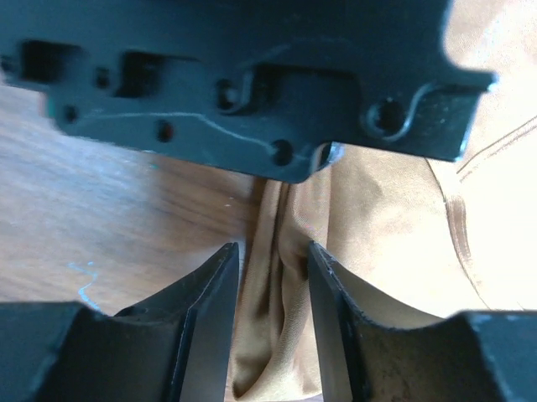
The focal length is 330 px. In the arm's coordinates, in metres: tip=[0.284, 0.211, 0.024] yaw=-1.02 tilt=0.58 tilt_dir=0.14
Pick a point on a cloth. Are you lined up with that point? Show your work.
Cloth: pixel (439, 234)
Spot straight below the gripper: (266, 236)
Offset right in the image ≈ 0.103 m
Offset up in the image ≈ -0.013 m
Image right, in the arm's axes = (cos(yaw), sin(yaw)) = (cos(-1.02), sin(-1.02)) = (0.523, -0.852)
Image up, in the arm's axes = (-sin(yaw), cos(yaw)) = (0.852, 0.523)
Move = offset right × image right + offset up × image up = 0.103 × (0.523, -0.852) + (-0.013) × (0.852, 0.523) = (0.043, -0.095) m
New position = tip + move = (0.284, 0.211) + (0.043, -0.095) = (0.327, 0.116) m
Length of the move = √(0.043² + (-0.095)²) = 0.104 m
Lined up (within 0.02 m)? 0.104 ≥ 0.02, so no
